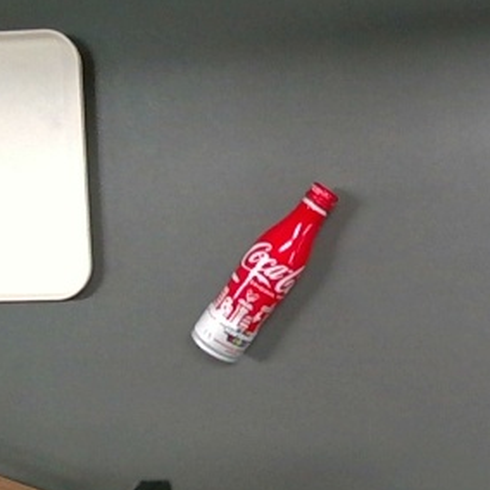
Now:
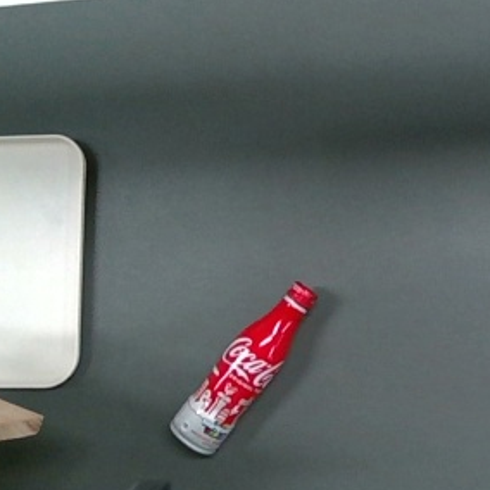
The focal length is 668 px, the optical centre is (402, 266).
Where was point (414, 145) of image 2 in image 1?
[436, 32]
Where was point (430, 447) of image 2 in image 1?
[458, 350]
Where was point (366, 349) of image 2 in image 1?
[390, 252]
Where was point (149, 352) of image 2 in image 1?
[164, 261]
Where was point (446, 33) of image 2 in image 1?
out of view
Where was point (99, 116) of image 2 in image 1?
[91, 8]
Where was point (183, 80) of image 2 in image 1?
out of view
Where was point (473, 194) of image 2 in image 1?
out of view
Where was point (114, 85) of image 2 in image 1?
out of view
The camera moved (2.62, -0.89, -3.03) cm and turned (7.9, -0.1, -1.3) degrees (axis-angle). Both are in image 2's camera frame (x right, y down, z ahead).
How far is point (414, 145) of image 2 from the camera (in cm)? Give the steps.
In image 1: (436, 32)
Lens distortion: small
Without the rotation = (436, 32) rotated by (-7.9, 0.1, 1.3) degrees = (440, 132)
Disparity in x = 440 - 414 = 26 px
Pixels from centre = 440 - 402 = 38 px
Depth = (focal length * move right - pixels from centre * move ahead) / disparity = (668 * 2.62 - 38 * (-3.03)) / 26 = (1750.16 - (-115.14)) / 26 = 1865.3 / 26 = 71.7 cm
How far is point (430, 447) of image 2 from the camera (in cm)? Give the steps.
In image 1: (458, 350)
Lens distortion: small
Without the rotation = (458, 350) rotated by (-7.9, 0.1, 1.3) degrees = (458, 447)
Disparity in x = 458 - 430 = 28 px
Pixels from centre = 458 - 402 = 56 px
Depth = (focal length * move right - pixels from centre * move ahead) / disparity = (668 * 2.62 - 56 * (-3.03)) / 28 = (1750.16 - (-169.68)) / 28 = 1919.84 / 28 = 68.6 cm
